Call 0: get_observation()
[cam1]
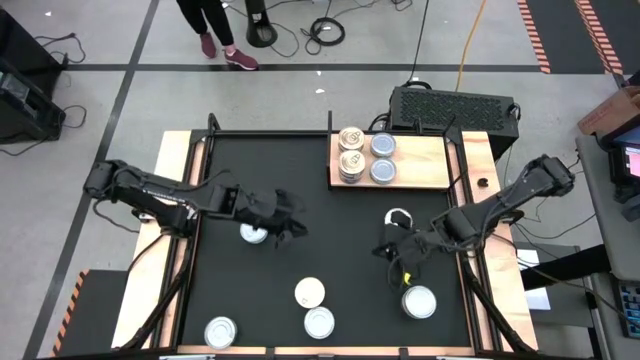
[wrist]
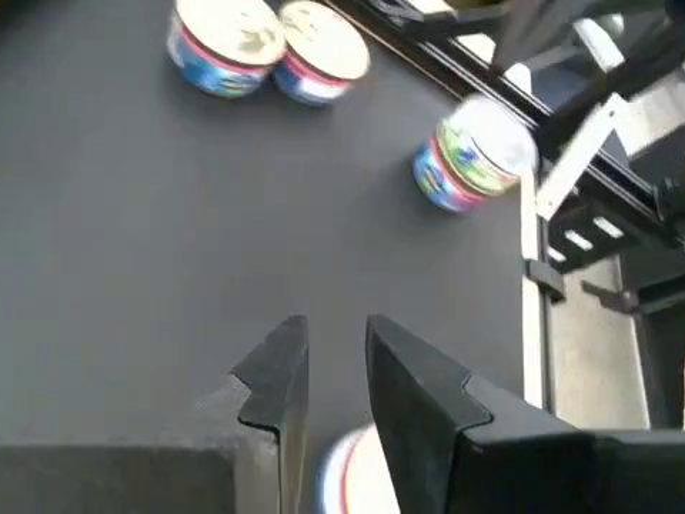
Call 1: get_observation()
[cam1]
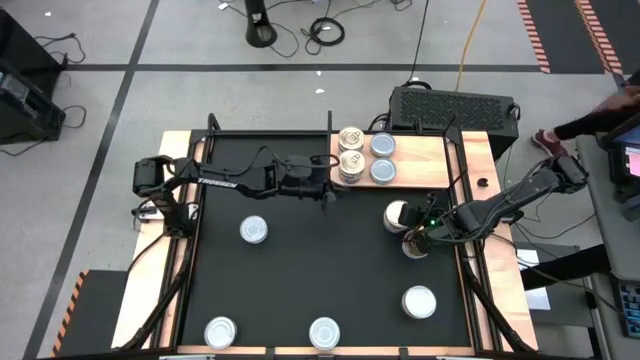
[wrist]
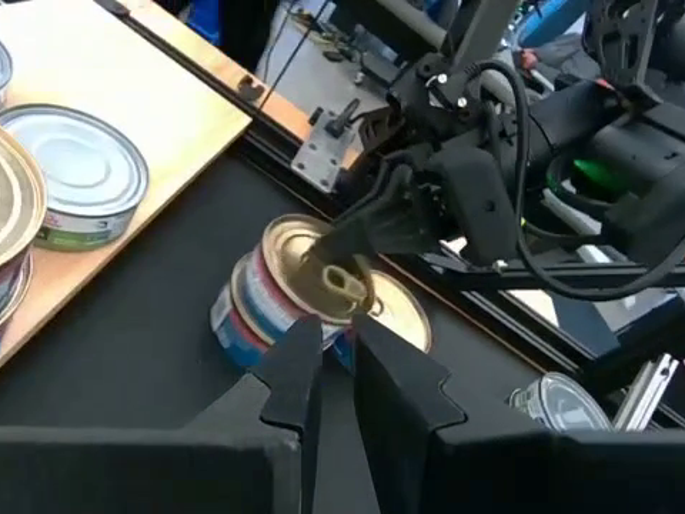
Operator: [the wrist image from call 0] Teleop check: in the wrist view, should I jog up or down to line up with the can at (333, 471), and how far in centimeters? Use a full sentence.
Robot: For the arm to point straight at the can at (333, 471), its up/down shift in the gripper's own frame is 14.7 cm down.
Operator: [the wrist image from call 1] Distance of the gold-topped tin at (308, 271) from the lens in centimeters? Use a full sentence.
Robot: The gold-topped tin at (308, 271) has a depth from the camera of 28.0 cm.
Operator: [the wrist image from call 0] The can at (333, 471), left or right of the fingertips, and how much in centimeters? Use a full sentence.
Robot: The side-to-side move that centers the gripper on the can at (333, 471) is 1.4 cm right.
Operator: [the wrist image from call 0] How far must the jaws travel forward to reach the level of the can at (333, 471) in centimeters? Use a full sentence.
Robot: The forward distance from the fingertips along the gripper's axis to the can at (333, 471) is 11.0 cm.
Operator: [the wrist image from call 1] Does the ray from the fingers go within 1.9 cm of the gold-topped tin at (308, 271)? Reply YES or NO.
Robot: NO.
